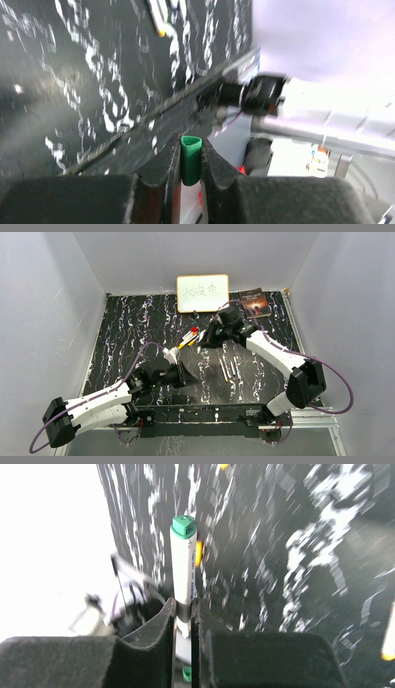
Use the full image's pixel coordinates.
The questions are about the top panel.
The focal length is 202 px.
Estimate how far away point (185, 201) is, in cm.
45.6
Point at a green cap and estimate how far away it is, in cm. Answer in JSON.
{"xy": [190, 163], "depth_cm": 11.7}
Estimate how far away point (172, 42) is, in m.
0.323
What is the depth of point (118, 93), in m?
0.257
